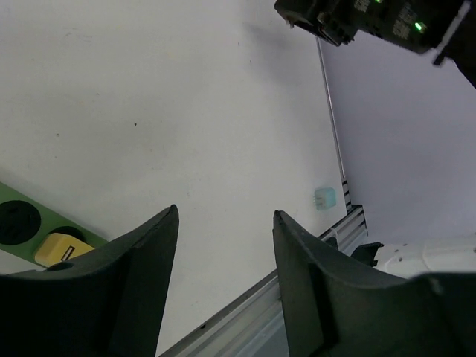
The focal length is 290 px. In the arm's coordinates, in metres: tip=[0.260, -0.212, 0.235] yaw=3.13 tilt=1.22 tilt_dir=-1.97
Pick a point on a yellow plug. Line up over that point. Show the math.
Yellow plug: at (60, 247)
Spot straight below the gripper: (80, 221)
Offset right in the picture ~ -0.036 m
Offset up in the picture ~ -0.022 m
Picture right, in the arm's axes = (cos(yaw), sin(yaw)) = (cos(3.13), sin(3.13)) = (-1.000, 0.012)
Picture up, in the arm's axes = (-sin(yaw), cos(yaw)) = (-0.012, -1.000)
Move = offset right * picture right + offset up * picture up = -0.036 * (-1.000, 0.012) + (-0.022) * (-0.012, -1.000) = (0.036, 0.022) m
New position = tip + move = (0.260, -0.212) + (0.036, 0.022) = (0.296, -0.190) m
Distance to move = sqrt(0.036**2 + 0.022**2) = 0.042 m
Lined up already (within 0.02 m)? 0.042 >= 0.02, so no
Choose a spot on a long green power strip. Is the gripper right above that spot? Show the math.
Long green power strip: at (52, 221)
Spot straight below the gripper: (80, 221)
Offset right in the picture ~ -0.032 m
Offset up in the picture ~ -0.001 m
Picture right, in the arm's axes = (cos(yaw), sin(yaw)) = (cos(3.13), sin(3.13)) = (-1.000, 0.012)
Picture up, in the arm's axes = (-sin(yaw), cos(yaw)) = (-0.012, -1.000)
Move = offset right * picture right + offset up * picture up = -0.032 * (-1.000, 0.012) + (-0.001) * (-0.012, -1.000) = (0.032, 0.001) m
New position = tip + move = (0.260, -0.212) + (0.032, 0.001) = (0.292, -0.211) m
Distance to move = sqrt(0.032**2 + 0.001**2) = 0.032 m
Lined up (within 0.02 m)? 0.032 >= 0.02, so no
